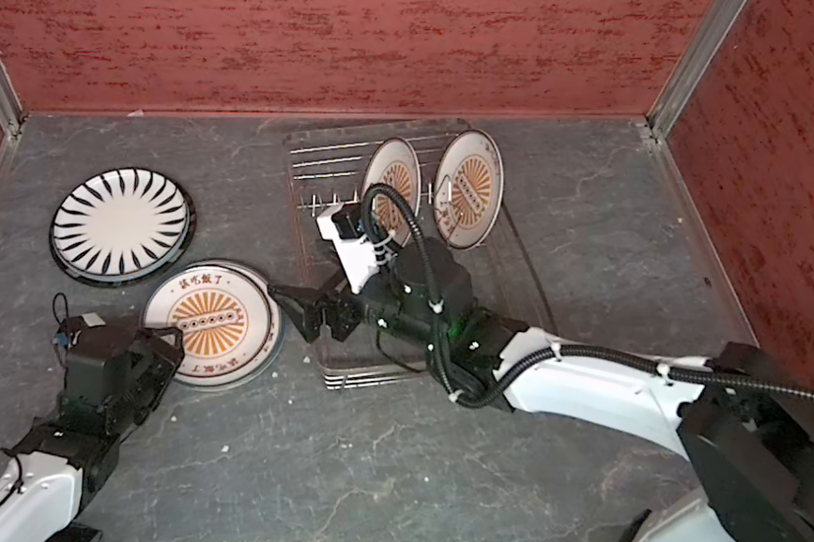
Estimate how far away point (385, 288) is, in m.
0.729
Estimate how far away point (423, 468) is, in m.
0.851
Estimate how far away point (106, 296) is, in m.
1.004
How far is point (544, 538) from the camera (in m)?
0.804
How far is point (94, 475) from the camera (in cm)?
63.6
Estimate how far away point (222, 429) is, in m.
0.883
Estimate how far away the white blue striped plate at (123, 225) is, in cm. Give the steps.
Opposite edges: (50, 225), (196, 225)
True span: about 22.7 cm
Apparent span = 196 - 50 = 146 px
Focal length: about 680 px
Distance from the camera = focal length * true span / apparent span = 680 * 22.7 / 146 = 105.7 cm
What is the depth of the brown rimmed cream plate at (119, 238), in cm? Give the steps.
Opposite edges: (46, 238), (192, 238)
True span: about 22.3 cm
Apparent span = 192 - 46 = 146 px
Distance from the camera = focal length * true span / apparent span = 680 * 22.3 / 146 = 103.9 cm
